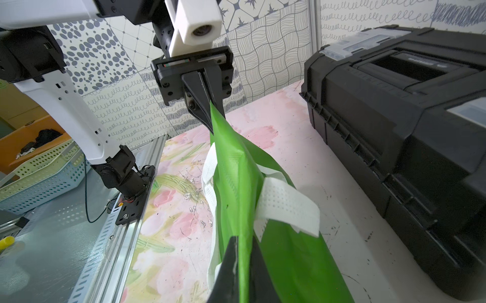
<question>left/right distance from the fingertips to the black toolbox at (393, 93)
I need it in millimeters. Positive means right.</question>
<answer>180</answer>
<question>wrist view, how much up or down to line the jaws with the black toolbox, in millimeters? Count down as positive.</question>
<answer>-52</answer>
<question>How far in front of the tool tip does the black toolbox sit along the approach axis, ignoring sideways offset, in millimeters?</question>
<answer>146</answer>
